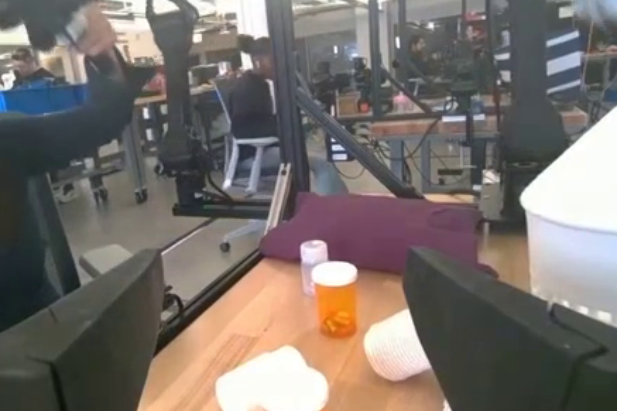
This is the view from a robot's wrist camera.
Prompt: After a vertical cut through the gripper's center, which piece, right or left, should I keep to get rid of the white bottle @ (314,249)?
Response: left

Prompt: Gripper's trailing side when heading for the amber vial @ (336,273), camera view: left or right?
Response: left

